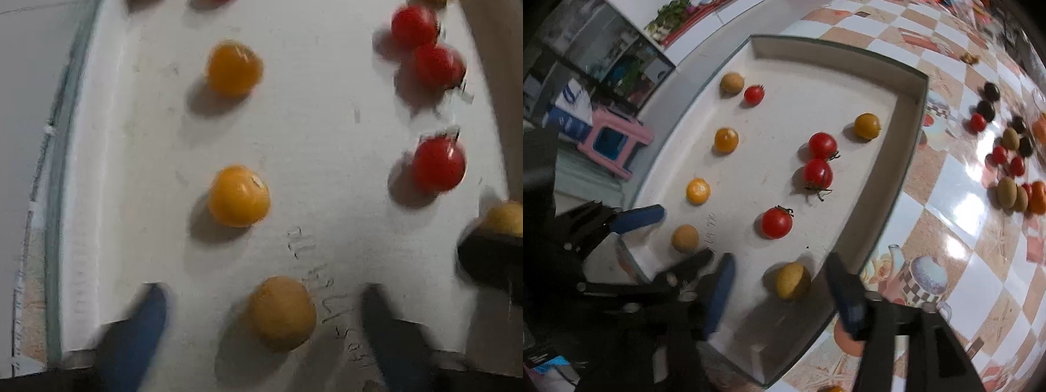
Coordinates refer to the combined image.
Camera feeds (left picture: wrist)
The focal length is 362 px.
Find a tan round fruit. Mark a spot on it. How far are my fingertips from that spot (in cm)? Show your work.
Where the fingertips would meet: at (262, 289), depth: about 13.1 cm
Tan round fruit: at (282, 313), depth: about 11.1 cm
Ahead = object depth - fingertip depth = 11.1 - 13.1 = -2.0 cm
Right of the fingertips: about 0.6 cm
Down from the fingertips: about 0.3 cm
Straight-line distance = sqrt(ahead^2 + right^2 + down^2) = sqrt((-2.0)^2 + 0.6^2 + 0.3^2) = 2.1 cm
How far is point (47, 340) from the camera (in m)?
0.106
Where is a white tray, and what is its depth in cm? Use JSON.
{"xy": [319, 159], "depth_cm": 14.4}
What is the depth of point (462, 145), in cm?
14.4
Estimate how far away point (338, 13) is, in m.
0.159
